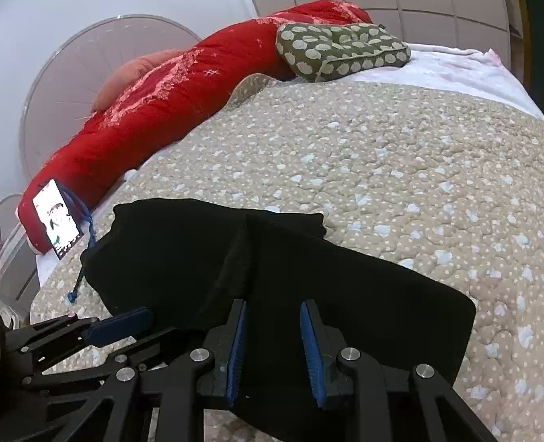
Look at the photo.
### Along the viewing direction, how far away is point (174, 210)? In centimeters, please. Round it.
25 cm.

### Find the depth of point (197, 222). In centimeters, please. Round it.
23 cm.

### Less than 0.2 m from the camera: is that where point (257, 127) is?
Nope.

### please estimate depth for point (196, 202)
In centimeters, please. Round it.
25 cm.

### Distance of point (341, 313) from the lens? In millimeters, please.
134 mm.

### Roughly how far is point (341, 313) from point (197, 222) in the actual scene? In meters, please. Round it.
0.15 m.

